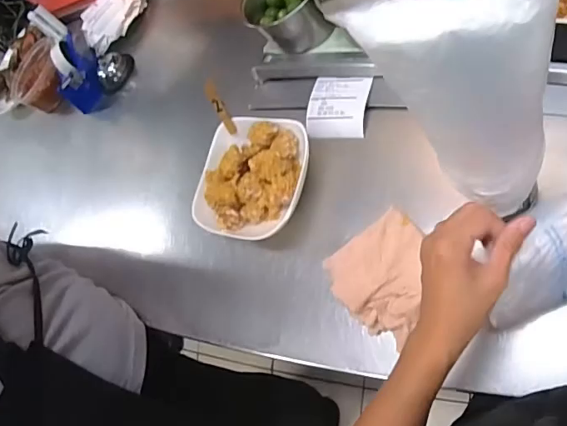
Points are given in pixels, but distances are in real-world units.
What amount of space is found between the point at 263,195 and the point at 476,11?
1.333 ft

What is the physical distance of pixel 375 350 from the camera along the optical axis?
533 millimetres

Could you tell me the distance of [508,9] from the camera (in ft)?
0.798

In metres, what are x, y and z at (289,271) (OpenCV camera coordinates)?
(0.007, 0.069, 0.609)

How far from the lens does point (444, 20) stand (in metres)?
0.253

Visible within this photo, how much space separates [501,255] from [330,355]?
0.894 ft

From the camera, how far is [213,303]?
0.664 metres

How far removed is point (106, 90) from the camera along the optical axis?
0.917 m

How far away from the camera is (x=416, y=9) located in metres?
0.256

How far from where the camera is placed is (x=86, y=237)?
0.819 m

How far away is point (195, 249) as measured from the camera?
70.2cm

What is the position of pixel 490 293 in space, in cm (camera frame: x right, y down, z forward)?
(15.0, 6.0, 34.8)

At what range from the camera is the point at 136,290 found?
2.396 ft

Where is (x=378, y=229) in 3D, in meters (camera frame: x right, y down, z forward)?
(0.104, 0.018, 0.552)
